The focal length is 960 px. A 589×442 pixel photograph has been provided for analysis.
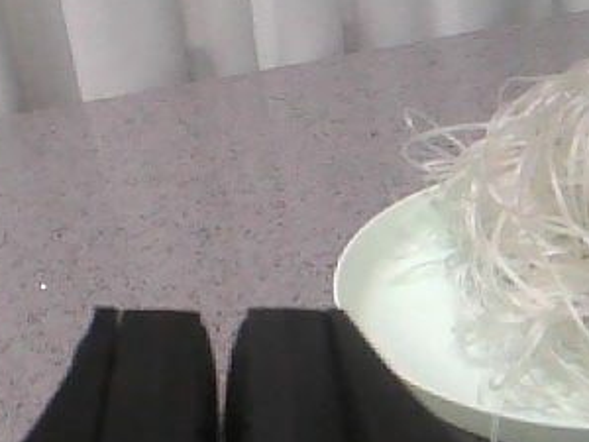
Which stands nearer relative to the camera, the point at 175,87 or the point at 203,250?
the point at 203,250

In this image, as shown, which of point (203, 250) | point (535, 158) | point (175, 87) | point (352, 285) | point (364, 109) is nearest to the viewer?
point (535, 158)

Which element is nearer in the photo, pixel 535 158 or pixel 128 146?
pixel 535 158

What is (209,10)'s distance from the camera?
2.306 ft

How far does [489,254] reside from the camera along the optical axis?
34.2cm

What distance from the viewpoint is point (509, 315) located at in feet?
1.11

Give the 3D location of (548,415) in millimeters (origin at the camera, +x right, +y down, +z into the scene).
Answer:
(81, 61, 321)

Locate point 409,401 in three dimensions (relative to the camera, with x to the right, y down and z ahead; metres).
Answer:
(0.011, 0.017, 0.093)

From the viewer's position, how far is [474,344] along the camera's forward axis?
365mm

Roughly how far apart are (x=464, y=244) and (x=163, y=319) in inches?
11.93

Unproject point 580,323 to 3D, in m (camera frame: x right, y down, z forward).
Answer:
(0.089, 0.031, 0.314)

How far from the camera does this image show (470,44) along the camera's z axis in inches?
27.39

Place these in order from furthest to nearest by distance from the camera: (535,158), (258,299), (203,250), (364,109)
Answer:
(364,109)
(203,250)
(258,299)
(535,158)

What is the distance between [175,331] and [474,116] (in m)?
0.48

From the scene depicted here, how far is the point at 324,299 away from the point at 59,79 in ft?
1.27

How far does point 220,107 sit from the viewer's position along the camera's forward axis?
0.65m

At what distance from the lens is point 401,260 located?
0.42m

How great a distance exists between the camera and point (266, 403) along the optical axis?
3.84 inches

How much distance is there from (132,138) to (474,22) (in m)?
0.28

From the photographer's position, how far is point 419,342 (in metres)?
0.37

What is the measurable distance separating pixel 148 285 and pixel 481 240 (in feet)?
0.53

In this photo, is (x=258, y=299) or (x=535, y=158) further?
(x=258, y=299)
